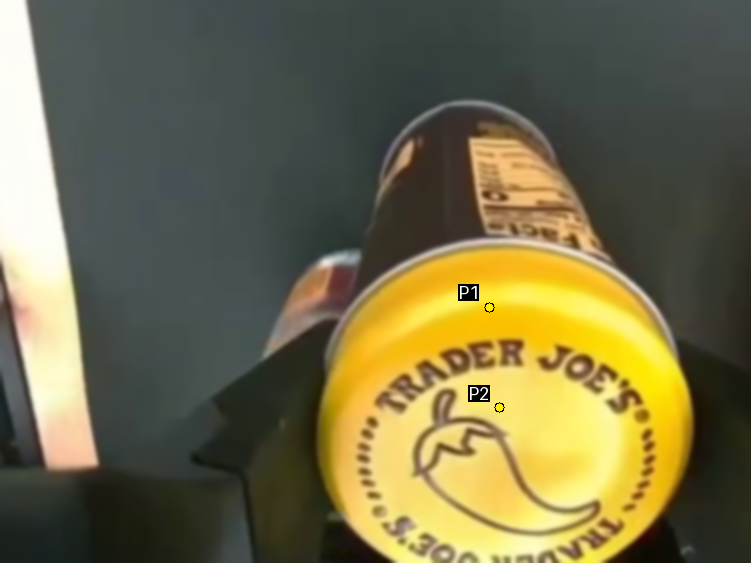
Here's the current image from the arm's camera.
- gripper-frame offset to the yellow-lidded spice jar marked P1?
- The yellow-lidded spice jar marked P1 is 0.5 centimetres left, 2.3 centimetres up and 3.0 centimetres back.
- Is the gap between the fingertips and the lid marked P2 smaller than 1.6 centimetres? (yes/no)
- No
